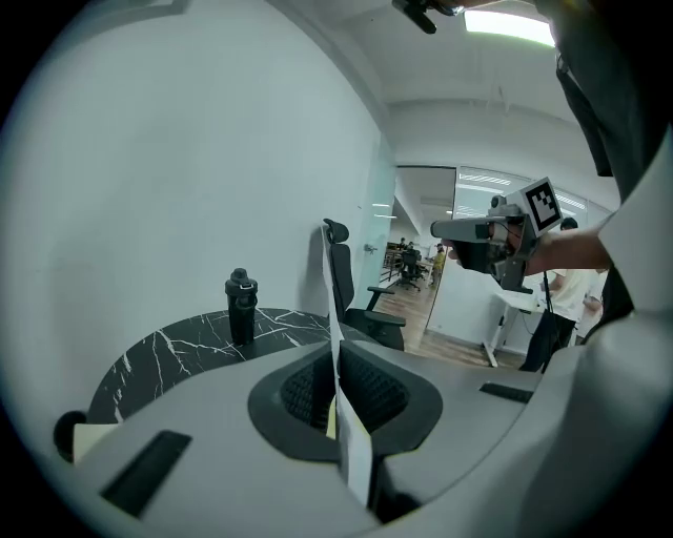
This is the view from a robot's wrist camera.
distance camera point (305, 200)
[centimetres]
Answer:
approx. 100 centimetres
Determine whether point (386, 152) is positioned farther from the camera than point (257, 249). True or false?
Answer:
true
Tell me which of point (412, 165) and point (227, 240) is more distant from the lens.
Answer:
point (412, 165)
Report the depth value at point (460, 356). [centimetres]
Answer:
approx. 139 centimetres
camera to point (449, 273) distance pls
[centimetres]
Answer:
approx. 177 centimetres
